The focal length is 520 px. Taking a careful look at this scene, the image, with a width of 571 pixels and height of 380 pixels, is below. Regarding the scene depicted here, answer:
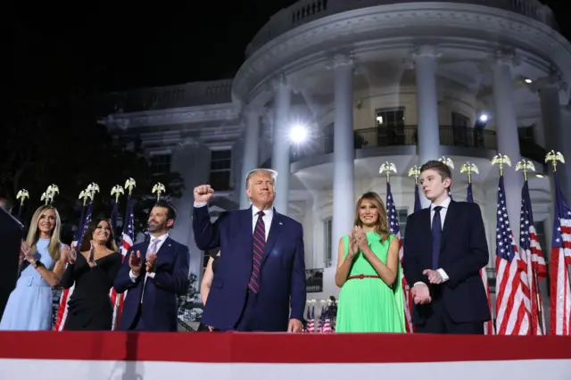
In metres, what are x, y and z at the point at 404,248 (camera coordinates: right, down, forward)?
(0.96, 0.47, 4.20)

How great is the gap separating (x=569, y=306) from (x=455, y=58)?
11.2m

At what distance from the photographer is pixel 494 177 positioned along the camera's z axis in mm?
19438

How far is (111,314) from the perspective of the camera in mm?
5051

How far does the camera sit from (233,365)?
82.4 inches

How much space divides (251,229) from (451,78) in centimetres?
1842

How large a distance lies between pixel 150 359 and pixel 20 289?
13.0 ft

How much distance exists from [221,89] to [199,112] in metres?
1.57

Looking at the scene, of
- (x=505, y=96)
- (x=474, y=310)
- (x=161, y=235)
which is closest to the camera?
(x=474, y=310)

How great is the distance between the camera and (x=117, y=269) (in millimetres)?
5188

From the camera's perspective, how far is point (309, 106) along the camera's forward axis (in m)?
23.0

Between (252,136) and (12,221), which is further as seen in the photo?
(252,136)

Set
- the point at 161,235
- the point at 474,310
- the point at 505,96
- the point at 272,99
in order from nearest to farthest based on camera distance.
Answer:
1. the point at 474,310
2. the point at 161,235
3. the point at 505,96
4. the point at 272,99

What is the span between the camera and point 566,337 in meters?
2.73

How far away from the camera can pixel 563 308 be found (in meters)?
10.2

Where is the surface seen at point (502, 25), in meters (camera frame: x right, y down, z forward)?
(7.45, -5.65, 17.89)

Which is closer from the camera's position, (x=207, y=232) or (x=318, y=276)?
(x=207, y=232)

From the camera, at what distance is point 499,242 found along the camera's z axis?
10.8 meters

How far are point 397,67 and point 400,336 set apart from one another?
735 inches

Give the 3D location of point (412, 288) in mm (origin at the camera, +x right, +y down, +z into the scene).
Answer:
(961, 745, 3941)

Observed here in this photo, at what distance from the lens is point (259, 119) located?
22.7 meters

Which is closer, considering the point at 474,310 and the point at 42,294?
the point at 474,310

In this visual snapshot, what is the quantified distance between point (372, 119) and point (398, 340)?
19.1 metres
